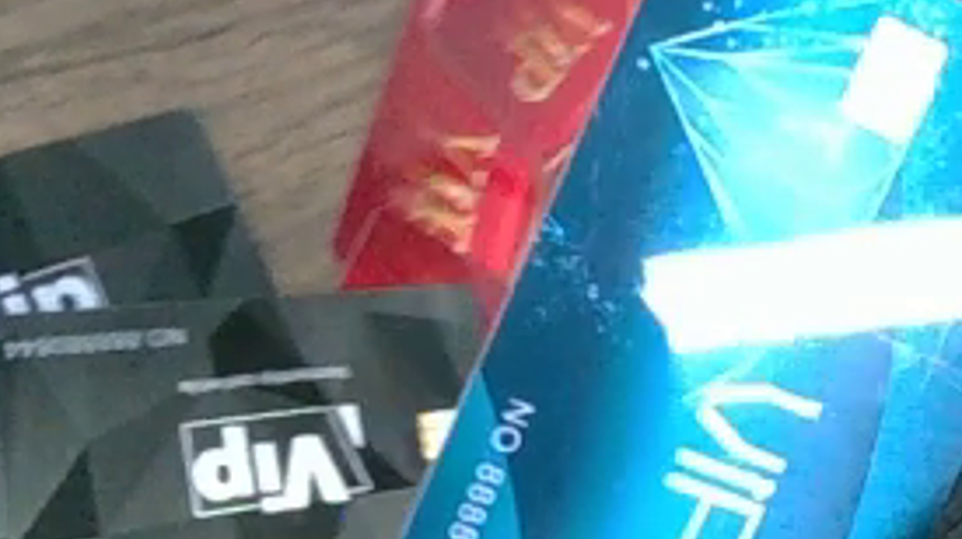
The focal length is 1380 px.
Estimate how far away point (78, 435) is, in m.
0.207
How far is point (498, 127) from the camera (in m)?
0.267
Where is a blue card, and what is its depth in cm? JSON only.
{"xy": [732, 334], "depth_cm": 13.7}
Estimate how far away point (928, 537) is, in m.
0.147
